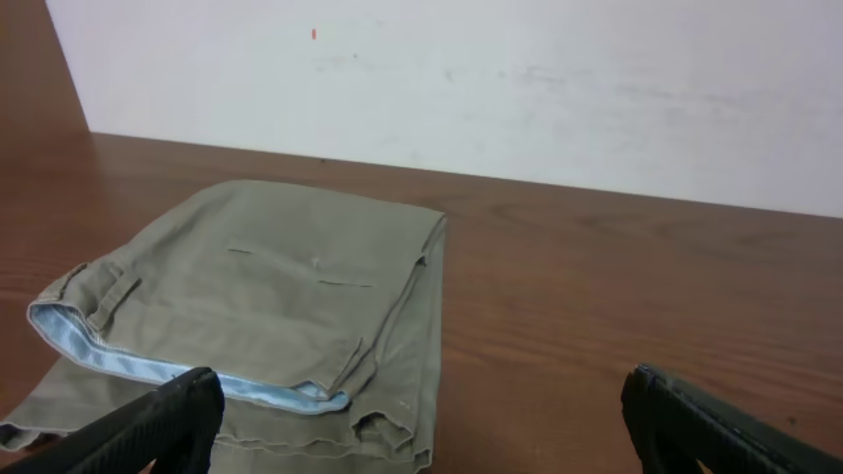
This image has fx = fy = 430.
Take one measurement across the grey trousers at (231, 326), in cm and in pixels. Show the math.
True size: about 26.6 cm
Edges: (30, 307), (440, 346)
Size in pixels = sqrt((440 - 30)^2 + (346 - 307)^2) = 412 px
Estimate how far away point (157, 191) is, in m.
0.501
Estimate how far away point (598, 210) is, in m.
0.560
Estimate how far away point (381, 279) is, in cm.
35.1
